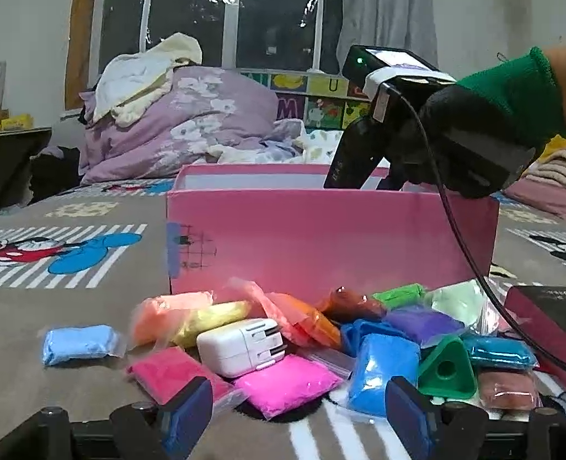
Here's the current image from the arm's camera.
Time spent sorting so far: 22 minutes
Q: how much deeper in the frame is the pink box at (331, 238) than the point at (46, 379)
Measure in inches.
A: I'd say 3.3 inches.
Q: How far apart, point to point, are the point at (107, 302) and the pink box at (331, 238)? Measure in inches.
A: Best guess: 7.9 inches.
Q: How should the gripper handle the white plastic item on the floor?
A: Grip it gently by its sides so the hard casing doesn't slip or crack.
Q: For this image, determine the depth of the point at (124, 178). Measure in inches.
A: Close to 47.0 inches.
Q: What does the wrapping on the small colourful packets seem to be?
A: It seems to be thin, clear plastic.
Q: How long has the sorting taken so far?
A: 22 minutes
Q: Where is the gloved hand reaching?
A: Into the pink box
